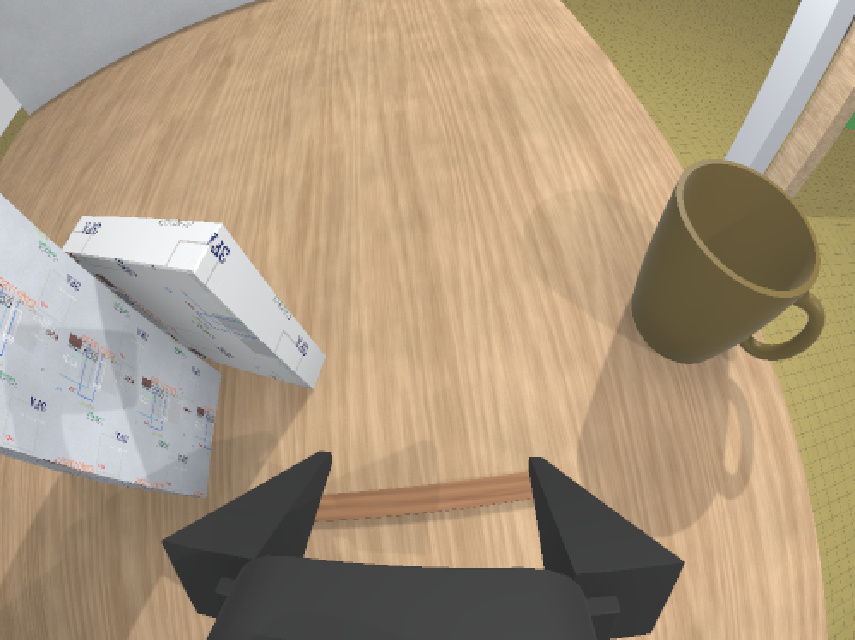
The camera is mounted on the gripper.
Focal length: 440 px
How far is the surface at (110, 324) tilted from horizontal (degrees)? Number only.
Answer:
90
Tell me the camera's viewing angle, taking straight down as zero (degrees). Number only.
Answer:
28
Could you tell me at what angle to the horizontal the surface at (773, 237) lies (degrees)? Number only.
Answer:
89
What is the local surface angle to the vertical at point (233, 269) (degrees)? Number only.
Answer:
0
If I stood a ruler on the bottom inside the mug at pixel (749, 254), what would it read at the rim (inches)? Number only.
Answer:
3.8
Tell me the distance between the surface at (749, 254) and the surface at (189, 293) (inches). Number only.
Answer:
11.7
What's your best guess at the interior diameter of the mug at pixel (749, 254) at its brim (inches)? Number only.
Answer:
3.1
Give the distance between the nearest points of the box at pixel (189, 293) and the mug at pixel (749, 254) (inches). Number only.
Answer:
7.3
